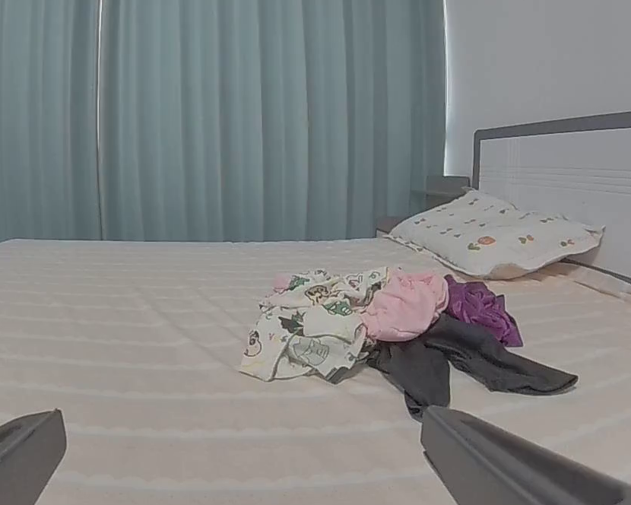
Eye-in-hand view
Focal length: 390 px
From the lens, pixel 87,377 is about 47 centimeters away.
The range from the camera to pixel 394,382 is 53 centimeters.
Measured point to point, pixel 71,120 and pixel 55,398 are 164 centimeters apart.
Pixel 71,120 is more remote from the camera than pixel 160,328 by 91 centimeters.
As far as I can tell, pixel 534,117 is 130 centimeters from the camera.
Pixel 50,155 has a depth from the camera of 158 centimeters.
Pixel 50,155 lies at a distance from pixel 534,117 of about 207 centimeters.
The distance between the lens and pixel 55,398 is 41 centimeters.
